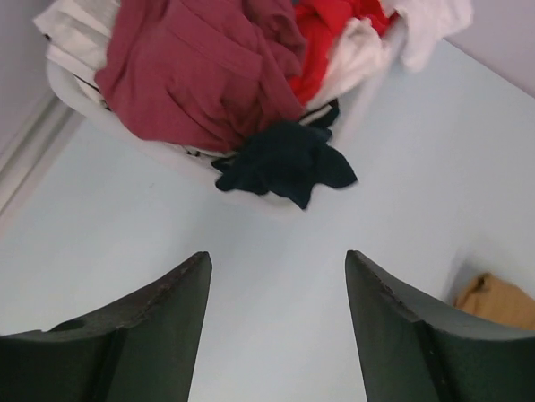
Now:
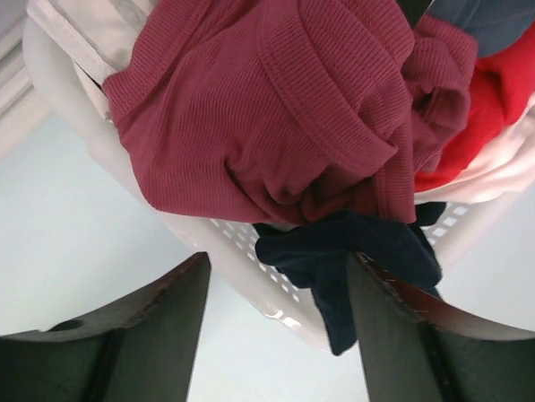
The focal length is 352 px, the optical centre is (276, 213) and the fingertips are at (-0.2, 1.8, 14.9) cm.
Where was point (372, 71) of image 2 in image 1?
[219, 9]
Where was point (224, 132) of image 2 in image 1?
[161, 73]
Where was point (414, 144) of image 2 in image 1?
[274, 54]
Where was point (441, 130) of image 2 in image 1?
[293, 47]
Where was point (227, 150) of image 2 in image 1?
[166, 83]
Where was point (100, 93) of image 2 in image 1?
[95, 91]
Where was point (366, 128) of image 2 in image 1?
[234, 43]
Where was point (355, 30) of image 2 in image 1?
out of view
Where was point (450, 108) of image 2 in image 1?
[288, 30]
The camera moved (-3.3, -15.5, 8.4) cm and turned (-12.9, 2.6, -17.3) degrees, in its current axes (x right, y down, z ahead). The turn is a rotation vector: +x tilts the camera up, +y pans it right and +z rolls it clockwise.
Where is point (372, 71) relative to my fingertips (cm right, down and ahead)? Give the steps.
In image 1: (219, 9)
Lens distortion: small
Without the rotation = (219, 9) rotated by (12.9, -2.6, 17.3) degrees = (280, -128)
Parallax in y = -128 - 71 = -199 px
Pixels from centre = -128 - 213 = -341 px
Depth = (focal length · move down - pixels from centre · move ahead) / parallax = (352 · (-15.5) - (-341) · 8.4) / (-199) = (-5456 - (-2864.4)) / (-199) = -2591.6 / (-199) = 13.0 cm
Right of the camera = (x - centre x) · depth / focal length = (372 - 276) · 13.0 / 352 = 3.5 cm
Down from the camera = (y - centre y) · depth / focal length = (71 - 213) · 13.0 / 352 = -5.2 cm
From the fingertips = (right, down, depth) - fingertips = (3.5, -5.2, 13.0) - (-0.2, 1.8, 14.9) = (3.7, -7.0, -1.9) cm
Is that point where the fingertips would close? no
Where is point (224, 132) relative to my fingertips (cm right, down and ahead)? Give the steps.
In image 1: (161, 73)
Lens distortion: small
Without the rotation = (161, 73) rotated by (12.9, -2.6, 17.3) degrees = (193, -69)
Parallax in y = -69 - 132 = -201 px
Pixels from centre = -69 - 213 = -282 px
Depth = (focal length · move down - pixels from centre · move ahead) / parallax = (352 · (-15.5) - (-282) · 8.4) / (-201) = (-5456 - (-2368.8)) / (-201) = -3087.2 / (-201) = 15.4 cm
Right of the camera = (x - centre x) · depth / focal length = (224 - 276) · 15.4 / 352 = -2.3 cm
Down from the camera = (y - centre y) · depth / focal length = (132 - 213) · 15.4 / 352 = -3.5 cm
From the fingertips = (right, down, depth) - fingertips = (-2.3, -3.5, 15.4) - (-0.2, 1.8, 14.9) = (-2.1, -5.3, 0.5) cm
Is that point where the fingertips would close? no
